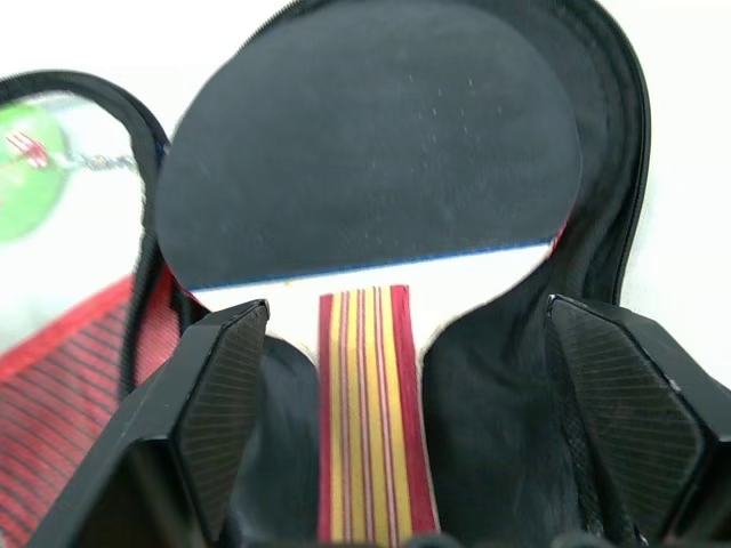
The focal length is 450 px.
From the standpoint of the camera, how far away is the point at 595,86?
6.15 inches

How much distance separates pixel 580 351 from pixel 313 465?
6.8 cm

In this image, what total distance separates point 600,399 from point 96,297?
17.0 centimetres

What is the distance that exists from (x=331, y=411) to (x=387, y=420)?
0.014 meters

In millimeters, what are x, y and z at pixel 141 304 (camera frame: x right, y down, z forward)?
(-77, 11, 157)

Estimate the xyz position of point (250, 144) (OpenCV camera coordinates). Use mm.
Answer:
(-40, -47, 165)

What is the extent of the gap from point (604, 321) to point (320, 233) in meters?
0.088

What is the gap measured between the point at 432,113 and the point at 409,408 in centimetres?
10.0

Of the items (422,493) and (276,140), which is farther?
(276,140)

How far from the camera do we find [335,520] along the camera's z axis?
0.341 feet

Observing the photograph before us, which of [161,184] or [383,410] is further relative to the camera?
[161,184]

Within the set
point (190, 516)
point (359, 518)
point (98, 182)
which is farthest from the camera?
point (98, 182)

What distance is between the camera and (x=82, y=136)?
0.214 meters

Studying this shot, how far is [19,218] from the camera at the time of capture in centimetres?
20.1

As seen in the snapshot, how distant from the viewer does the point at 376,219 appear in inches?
5.62

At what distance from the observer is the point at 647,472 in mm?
69

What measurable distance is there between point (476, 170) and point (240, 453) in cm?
10.5

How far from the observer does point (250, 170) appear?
0.526ft

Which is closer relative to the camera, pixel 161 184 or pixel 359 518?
pixel 359 518

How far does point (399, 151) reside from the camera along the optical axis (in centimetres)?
15.1

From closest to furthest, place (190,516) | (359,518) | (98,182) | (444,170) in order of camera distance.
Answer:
(190,516) < (359,518) < (444,170) < (98,182)

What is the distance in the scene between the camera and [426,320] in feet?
0.392

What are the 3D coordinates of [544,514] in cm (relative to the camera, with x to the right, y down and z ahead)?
(4.2, 5.5, 10.2)
